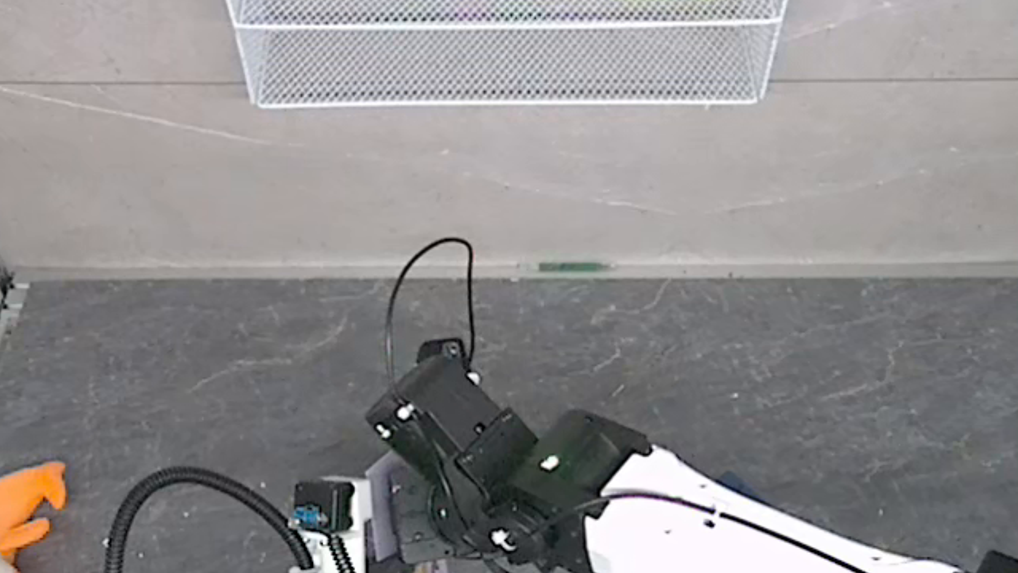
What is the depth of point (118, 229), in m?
1.230
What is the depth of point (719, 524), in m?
0.575
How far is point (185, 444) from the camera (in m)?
1.096
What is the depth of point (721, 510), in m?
0.577
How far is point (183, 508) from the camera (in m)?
1.044
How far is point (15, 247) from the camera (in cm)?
124.4
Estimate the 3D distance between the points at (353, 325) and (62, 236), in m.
0.330
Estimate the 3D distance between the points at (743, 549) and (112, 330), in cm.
82.3
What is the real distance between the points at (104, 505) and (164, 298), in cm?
25.8
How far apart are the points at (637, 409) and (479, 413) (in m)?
0.476
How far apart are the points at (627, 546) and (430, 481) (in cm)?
14.4
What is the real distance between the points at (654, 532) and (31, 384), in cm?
78.1
